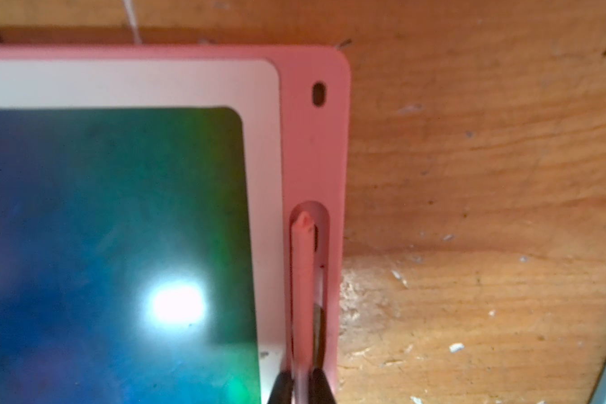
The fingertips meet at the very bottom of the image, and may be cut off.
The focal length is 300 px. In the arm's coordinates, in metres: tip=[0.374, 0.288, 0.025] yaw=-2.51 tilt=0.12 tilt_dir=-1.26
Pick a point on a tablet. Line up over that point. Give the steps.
Tablet: pixel (314, 139)
Spot straight below the gripper: (304, 369)
Error right in the picture: about 0.002 m
Error up in the picture: about 0.072 m
Picture right, in the arm's axes = (cos(yaw), sin(yaw)) = (cos(-2.51), sin(-2.51)) = (-0.807, -0.590)
Picture up, in the arm's axes = (-sin(yaw), cos(yaw)) = (0.590, -0.807)
Move = error right * picture right + error up * picture up = 0.002 * (-0.807, -0.590) + 0.072 * (0.590, -0.807) = (0.041, -0.059) m
New position = tip + move = (0.374, 0.288) + (0.041, -0.059) = (0.415, 0.229) m
Distance to move = sqrt(0.041^2 + (-0.059)^2) = 0.072 m
Lined up before the move (within 0.02 m)? 0.072 >= 0.02, so no
